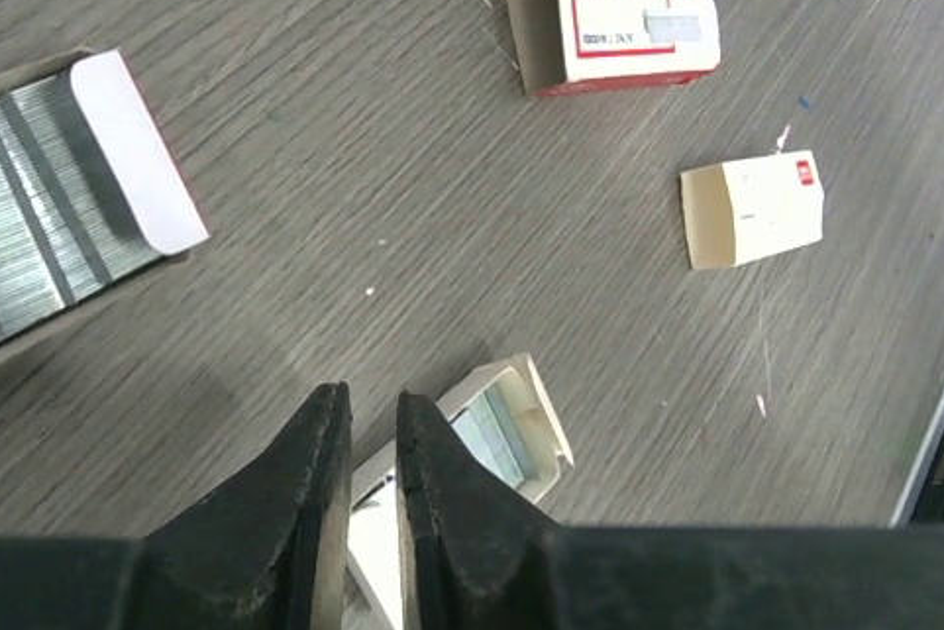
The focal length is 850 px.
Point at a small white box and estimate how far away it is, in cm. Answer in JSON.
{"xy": [750, 201], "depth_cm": 25.4}
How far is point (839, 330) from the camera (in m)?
0.319
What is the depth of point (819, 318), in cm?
31.0
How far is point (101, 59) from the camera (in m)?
0.139
